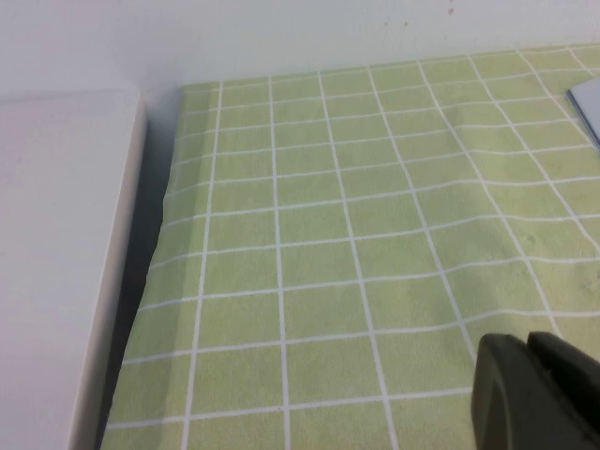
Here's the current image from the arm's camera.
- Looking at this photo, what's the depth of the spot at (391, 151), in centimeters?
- About 44.1 centimeters
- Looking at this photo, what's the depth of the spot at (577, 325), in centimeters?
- About 29.6 centimeters
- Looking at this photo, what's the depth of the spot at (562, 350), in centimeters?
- About 9.3 centimeters
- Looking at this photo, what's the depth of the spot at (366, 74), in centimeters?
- About 55.0 centimeters
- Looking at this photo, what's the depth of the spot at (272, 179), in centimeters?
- About 42.6 centimeters
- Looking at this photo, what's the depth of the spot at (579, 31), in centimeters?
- About 55.5 centimeters
